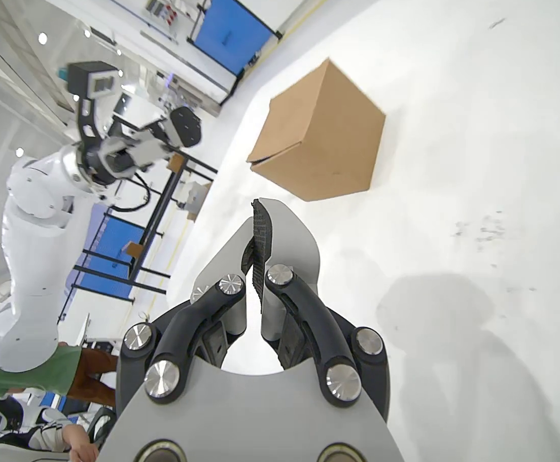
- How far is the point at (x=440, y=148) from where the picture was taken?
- Approx. 0.171 metres.
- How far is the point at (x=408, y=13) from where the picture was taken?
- Approx. 0.245 metres.
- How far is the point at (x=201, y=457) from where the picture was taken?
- Approx. 0.047 metres.
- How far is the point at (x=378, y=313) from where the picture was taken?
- Approx. 0.167 metres.
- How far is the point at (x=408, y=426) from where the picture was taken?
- Approx. 0.131 metres.
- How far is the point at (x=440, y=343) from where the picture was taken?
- Approx. 0.134 metres.
